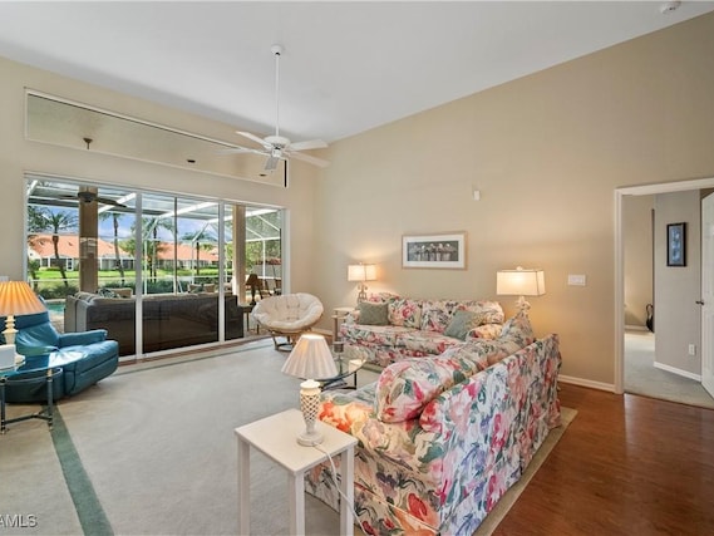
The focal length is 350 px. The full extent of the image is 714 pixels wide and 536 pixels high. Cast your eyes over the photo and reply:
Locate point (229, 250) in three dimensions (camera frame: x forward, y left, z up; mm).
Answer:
(5975, 2206, 305)

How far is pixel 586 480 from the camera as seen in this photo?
7.47 ft

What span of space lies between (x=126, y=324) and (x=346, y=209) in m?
3.99

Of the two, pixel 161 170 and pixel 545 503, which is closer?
pixel 545 503

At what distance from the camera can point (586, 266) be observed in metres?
4.03

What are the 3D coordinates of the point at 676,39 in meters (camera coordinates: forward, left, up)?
(3.49, -3.15, 2.25)

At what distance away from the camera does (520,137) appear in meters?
4.50

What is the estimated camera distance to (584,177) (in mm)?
4040

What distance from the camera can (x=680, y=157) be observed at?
3493mm

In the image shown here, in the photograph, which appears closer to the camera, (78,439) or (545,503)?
(545,503)

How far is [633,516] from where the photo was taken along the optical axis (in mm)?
1956

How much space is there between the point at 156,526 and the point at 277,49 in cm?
415

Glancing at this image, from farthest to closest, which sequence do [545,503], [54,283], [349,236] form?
[349,236], [54,283], [545,503]

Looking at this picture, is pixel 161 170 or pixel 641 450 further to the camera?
pixel 161 170

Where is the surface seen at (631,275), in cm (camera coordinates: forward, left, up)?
(743, -576, -16)

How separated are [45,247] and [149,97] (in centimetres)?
242

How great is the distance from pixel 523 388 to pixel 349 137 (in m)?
5.42

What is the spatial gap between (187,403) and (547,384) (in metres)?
3.25

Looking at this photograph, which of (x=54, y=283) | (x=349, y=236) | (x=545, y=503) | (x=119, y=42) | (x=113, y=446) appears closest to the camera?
(x=545, y=503)

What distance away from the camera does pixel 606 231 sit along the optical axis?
3894 millimetres

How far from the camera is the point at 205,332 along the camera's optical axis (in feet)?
18.8

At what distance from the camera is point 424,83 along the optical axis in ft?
14.9

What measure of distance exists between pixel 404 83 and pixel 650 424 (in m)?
4.46
